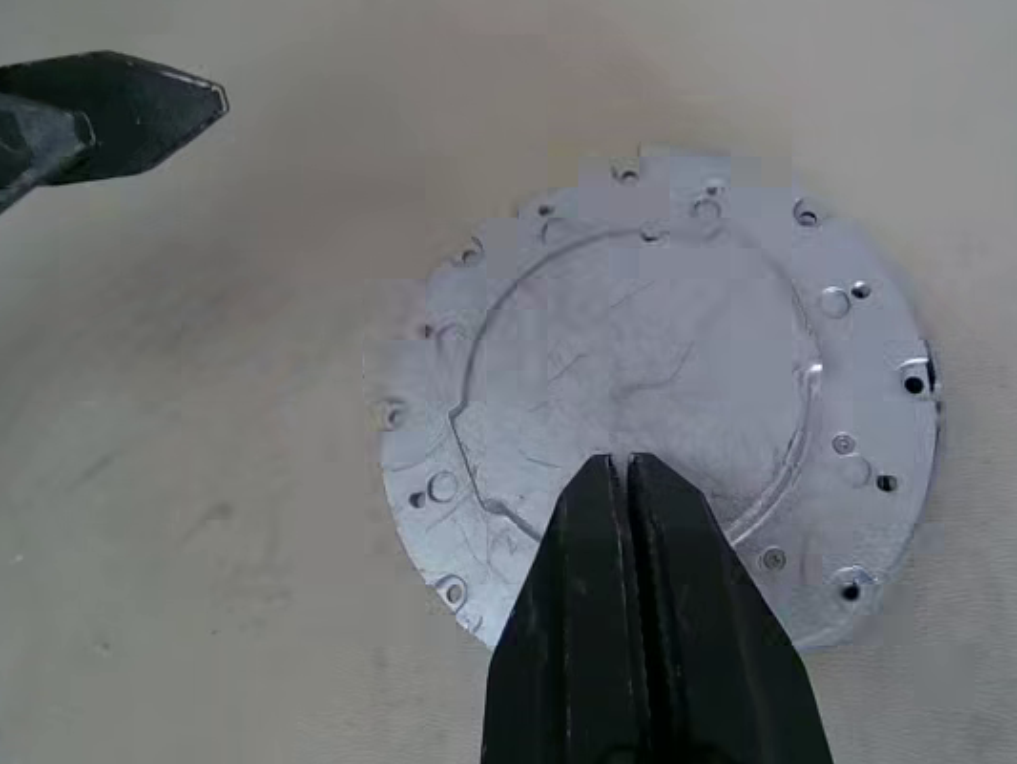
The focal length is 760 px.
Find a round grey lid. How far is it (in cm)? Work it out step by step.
Position in the image: (676, 308)
Opposite edges: (388, 397), (937, 400)
Size in the image = √((937 − 388)² + (400 − 397)²) = 549 px
Physical size ≈ 8.5 cm
Depth = focal length × physical size ÷ size in the image = 760 × 8.5 ÷ 549 = 11.8 cm
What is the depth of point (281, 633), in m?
0.179
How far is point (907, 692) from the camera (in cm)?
12.7
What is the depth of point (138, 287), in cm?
26.7
